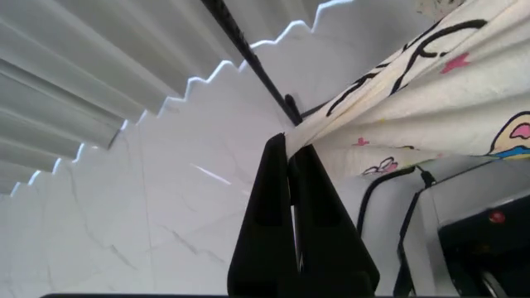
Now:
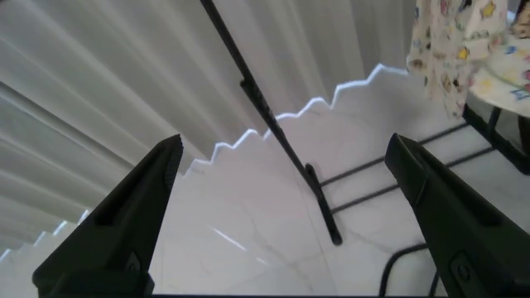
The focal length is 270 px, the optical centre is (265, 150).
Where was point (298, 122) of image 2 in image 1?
[276, 49]
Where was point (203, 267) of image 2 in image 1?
[187, 205]
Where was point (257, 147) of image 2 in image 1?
[233, 79]
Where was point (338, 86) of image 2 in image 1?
[320, 6]
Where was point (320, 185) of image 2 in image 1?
[301, 116]
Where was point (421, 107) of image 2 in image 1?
[409, 26]
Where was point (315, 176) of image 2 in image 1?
[295, 108]
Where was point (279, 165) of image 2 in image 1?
[257, 97]
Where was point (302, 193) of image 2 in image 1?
[283, 126]
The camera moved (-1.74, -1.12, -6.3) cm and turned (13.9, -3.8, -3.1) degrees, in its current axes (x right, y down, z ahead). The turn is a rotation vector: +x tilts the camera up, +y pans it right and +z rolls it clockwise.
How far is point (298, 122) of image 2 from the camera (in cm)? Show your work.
Match in image 1: (276, 49)
Lens distortion: small
Corrected for the turn = (276, 49) rotated by (-13.9, 3.8, 3.1) degrees = (296, 120)
Parallax in x = 296 − 298 = -2 px, too small to triangulate
Depth by eye ≈ 156.7 cm
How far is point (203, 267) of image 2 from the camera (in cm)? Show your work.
Match in image 1: (187, 205)
Lens distortion: small
Corrected for the turn = (187, 205) rotated by (-13.9, 3.8, 3.1) degrees = (196, 272)
Parallax in x = 196 − 203 = -7 px, too small to triangulate
Depth by eye ≈ 129.0 cm
